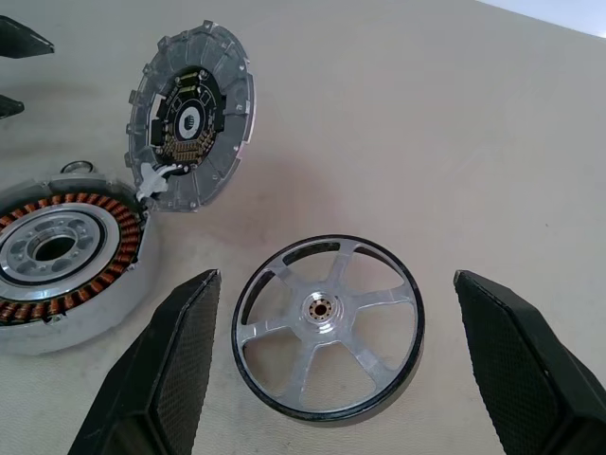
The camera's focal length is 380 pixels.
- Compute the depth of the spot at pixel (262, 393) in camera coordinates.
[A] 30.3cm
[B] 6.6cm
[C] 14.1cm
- [C]
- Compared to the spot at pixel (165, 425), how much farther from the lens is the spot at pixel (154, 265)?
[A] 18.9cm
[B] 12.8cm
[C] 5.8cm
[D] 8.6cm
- [B]
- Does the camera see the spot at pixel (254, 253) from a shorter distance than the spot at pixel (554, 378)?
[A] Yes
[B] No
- [B]
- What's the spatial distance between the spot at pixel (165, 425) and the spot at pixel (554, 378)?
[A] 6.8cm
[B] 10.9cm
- [A]
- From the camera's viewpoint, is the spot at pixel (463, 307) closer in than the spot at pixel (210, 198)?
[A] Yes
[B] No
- [A]
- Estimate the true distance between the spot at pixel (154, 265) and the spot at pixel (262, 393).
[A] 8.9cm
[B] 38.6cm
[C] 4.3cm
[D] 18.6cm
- [A]
